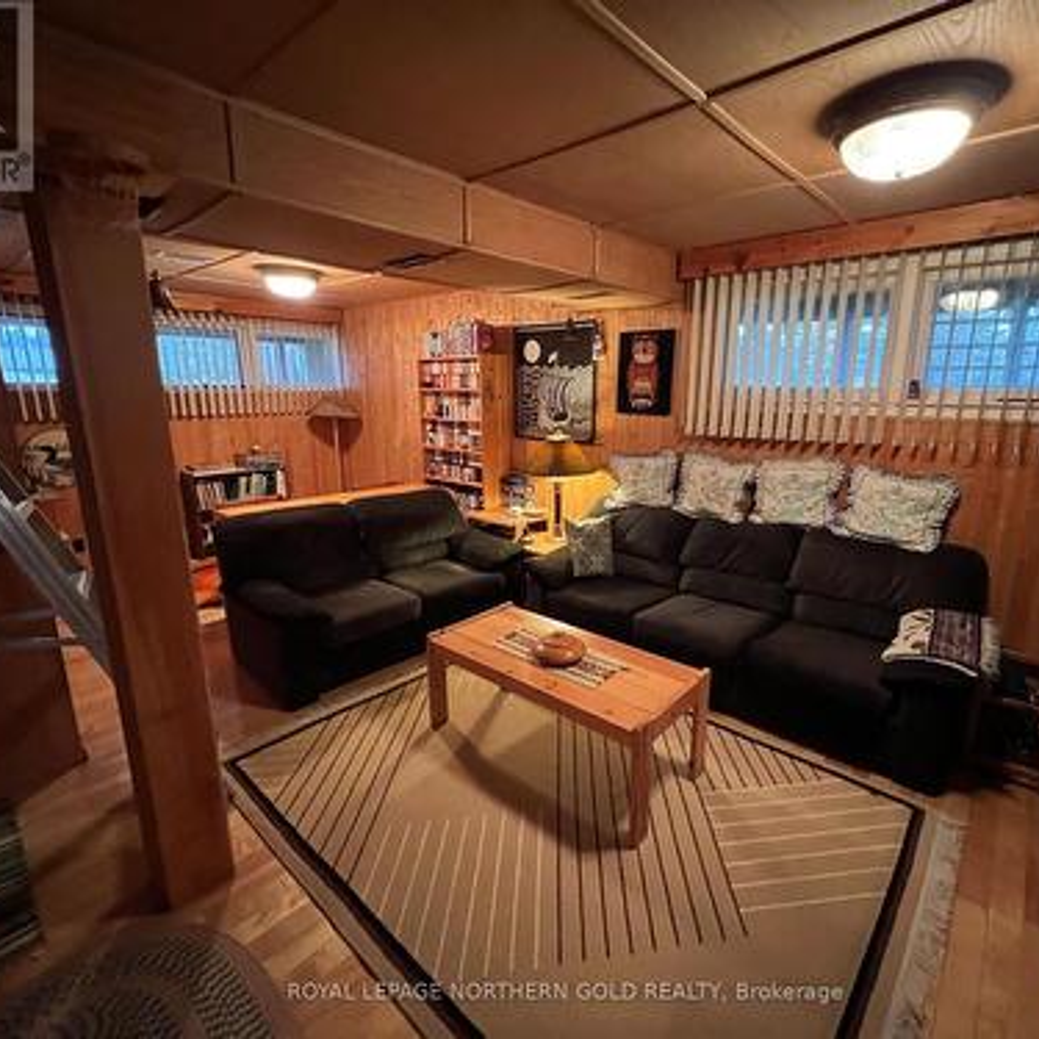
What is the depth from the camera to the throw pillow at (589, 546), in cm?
351.6
